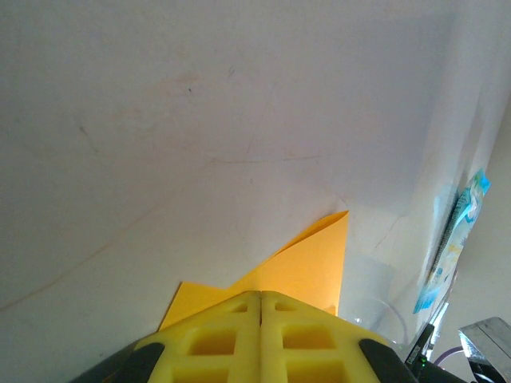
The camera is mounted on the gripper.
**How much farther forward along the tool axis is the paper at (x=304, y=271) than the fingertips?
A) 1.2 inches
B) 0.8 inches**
B) 0.8 inches

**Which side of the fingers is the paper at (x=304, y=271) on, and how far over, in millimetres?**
Right: 16 millimetres

